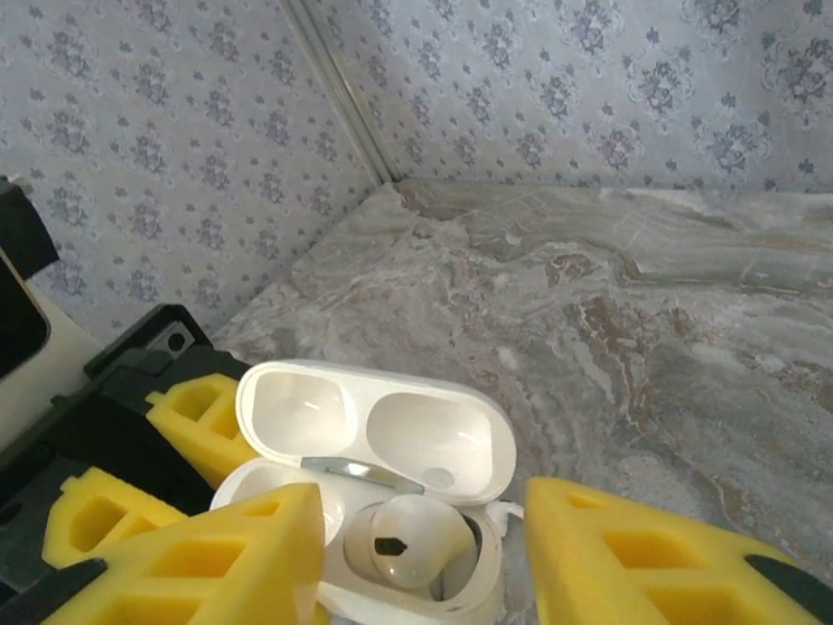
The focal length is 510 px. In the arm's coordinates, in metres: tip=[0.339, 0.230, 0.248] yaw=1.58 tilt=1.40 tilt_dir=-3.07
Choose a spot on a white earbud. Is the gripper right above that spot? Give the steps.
White earbud: at (423, 542)
Going straight down, the gripper lands at: (424, 505)
Error right in the picture ≈ 0.000 m
Error up in the picture ≈ -0.008 m
Picture right, in the arm's axes = (cos(yaw), sin(yaw)) = (cos(1.58), sin(1.58)) = (-0.009, 1.000)
Picture up, in the arm's axes = (-sin(yaw), cos(yaw)) = (-1.000, -0.009)
Move = error right * picture right + error up * picture up = 0.000 * (-0.009, 1.000) + (-0.008) * (-1.000, -0.009) = (0.008, 0.000) m
Goal = tip + move = (0.339, 0.230) + (0.008, 0.000) = (0.347, 0.230) m
Length of the move = sqrt(0.008^2 + 0.000^2) = 0.008 m
Lined up (within 0.02 m)? 0.008 < 0.02, so yes
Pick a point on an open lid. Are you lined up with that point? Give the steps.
Open lid: at (378, 430)
Going straight down, the gripper lands at: (424, 505)
Error right in the picture ≈ -0.005 m
Error up in the picture ≈ 0.012 m
Picture right, in the arm's axes = (cos(yaw), sin(yaw)) = (cos(1.58), sin(1.58)) = (-0.009, 1.000)
Picture up, in the arm's axes = (-sin(yaw), cos(yaw)) = (-1.000, -0.009)
Move = error right * picture right + error up * picture up = -0.005 * (-0.009, 1.000) + 0.012 * (-1.000, -0.009) = (-0.012, -0.005) m
Goal = tip + move = (0.339, 0.230) + (-0.012, -0.005) = (0.327, 0.225) m
Length of the move = sqrt((-0.012)^2 + (-0.005)^2) = 0.013 m
Lined up (within 0.02 m)? 0.013 < 0.02, so yes
